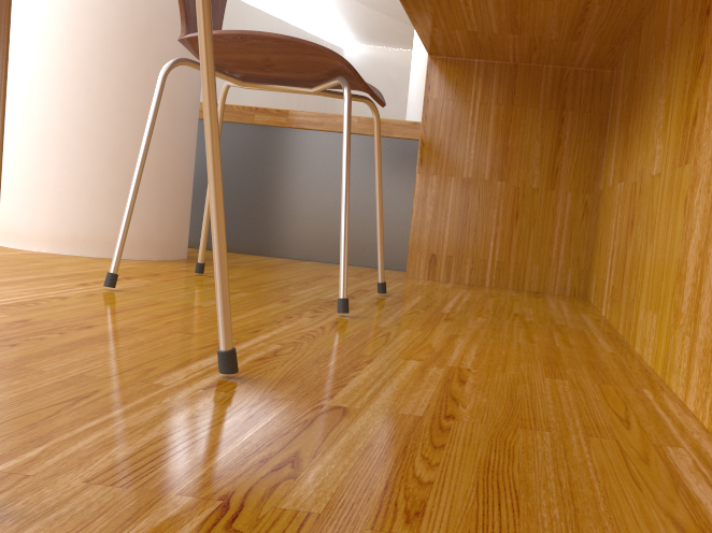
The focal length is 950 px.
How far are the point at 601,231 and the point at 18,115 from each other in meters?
1.29

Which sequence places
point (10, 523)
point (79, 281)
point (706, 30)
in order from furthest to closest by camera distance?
point (79, 281) → point (706, 30) → point (10, 523)

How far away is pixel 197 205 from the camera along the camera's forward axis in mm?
2723

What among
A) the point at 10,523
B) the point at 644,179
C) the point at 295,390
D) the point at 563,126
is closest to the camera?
the point at 10,523

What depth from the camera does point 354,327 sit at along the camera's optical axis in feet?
4.29

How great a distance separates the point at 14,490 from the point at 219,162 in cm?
38

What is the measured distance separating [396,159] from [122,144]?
81 centimetres

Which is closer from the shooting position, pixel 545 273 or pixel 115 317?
pixel 115 317

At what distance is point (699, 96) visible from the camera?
3.44 feet

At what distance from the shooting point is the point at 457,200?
7.70ft

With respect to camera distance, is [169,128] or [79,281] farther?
[169,128]

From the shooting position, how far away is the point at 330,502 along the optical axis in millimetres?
529

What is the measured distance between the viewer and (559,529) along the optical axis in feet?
1.69

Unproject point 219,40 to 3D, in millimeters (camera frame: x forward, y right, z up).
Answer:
(1459, -203, 340)

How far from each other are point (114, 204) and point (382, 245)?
639 mm

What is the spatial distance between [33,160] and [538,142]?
115 cm

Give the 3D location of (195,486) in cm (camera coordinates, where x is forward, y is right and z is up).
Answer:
(54, -9, -12)

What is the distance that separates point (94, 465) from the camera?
0.56 metres

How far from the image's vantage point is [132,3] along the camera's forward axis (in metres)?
2.06

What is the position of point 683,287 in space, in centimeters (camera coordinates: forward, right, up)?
(102, 36, -2)

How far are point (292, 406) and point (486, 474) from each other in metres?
0.21

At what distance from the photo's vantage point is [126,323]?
3.74 ft
